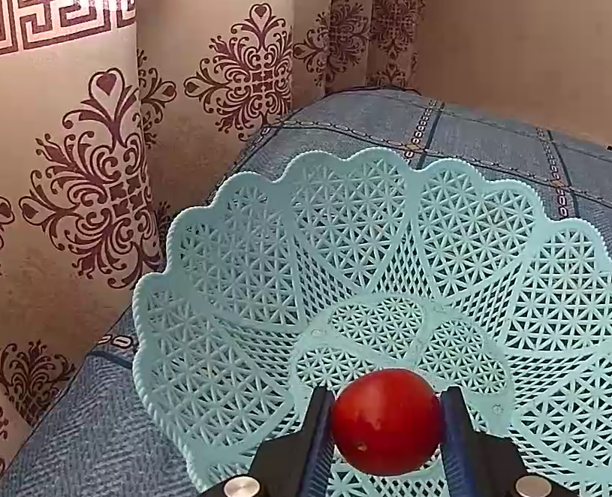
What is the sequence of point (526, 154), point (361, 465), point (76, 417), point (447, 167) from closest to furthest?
point (361, 465) → point (76, 417) → point (447, 167) → point (526, 154)

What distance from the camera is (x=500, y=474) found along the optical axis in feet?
0.250

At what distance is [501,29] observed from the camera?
3.415ft

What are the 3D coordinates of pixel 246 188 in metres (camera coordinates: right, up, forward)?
(-0.030, 0.030, 0.226)

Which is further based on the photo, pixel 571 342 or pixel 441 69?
pixel 441 69

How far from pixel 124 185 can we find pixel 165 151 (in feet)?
0.630

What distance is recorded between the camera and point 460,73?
1.155m

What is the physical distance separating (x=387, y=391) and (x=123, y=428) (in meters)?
0.127

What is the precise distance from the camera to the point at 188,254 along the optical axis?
19.6cm

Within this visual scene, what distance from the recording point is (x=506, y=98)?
1142 millimetres

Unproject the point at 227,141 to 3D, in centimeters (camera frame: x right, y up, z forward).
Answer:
(-8.0, 10.7, 45.1)

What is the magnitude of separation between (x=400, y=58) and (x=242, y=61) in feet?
1.694

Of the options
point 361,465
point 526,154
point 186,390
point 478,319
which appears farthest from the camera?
point 526,154

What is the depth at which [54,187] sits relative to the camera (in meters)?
0.238

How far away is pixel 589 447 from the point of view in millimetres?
144

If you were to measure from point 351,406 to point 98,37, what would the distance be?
20.9 centimetres

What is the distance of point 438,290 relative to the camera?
0.804ft

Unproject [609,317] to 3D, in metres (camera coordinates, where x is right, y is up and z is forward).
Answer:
(0.142, -0.031, 0.183)

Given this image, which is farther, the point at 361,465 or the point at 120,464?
the point at 120,464

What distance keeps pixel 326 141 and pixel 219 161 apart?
134mm

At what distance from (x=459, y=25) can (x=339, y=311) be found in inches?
43.88

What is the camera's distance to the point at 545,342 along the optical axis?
0.672ft

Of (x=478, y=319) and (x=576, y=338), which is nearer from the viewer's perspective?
(x=576, y=338)
